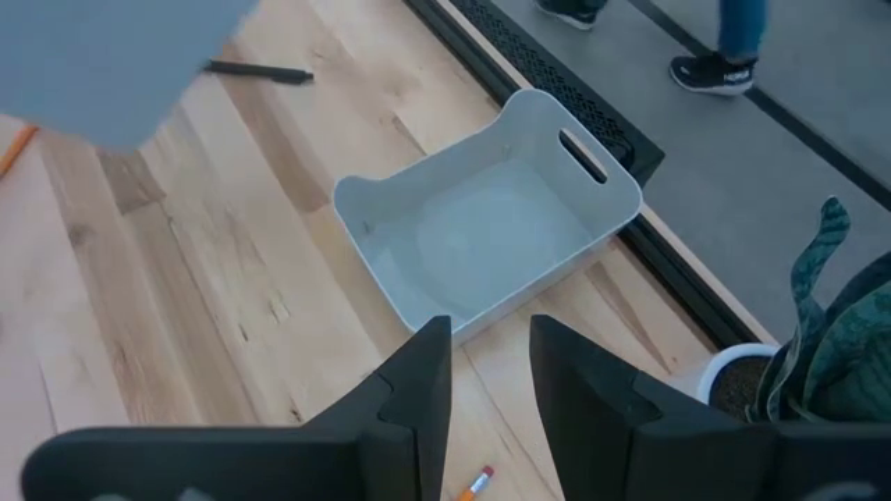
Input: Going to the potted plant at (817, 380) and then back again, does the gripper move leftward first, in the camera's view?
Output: No.
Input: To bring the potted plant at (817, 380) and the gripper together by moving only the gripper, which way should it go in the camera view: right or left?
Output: Right.
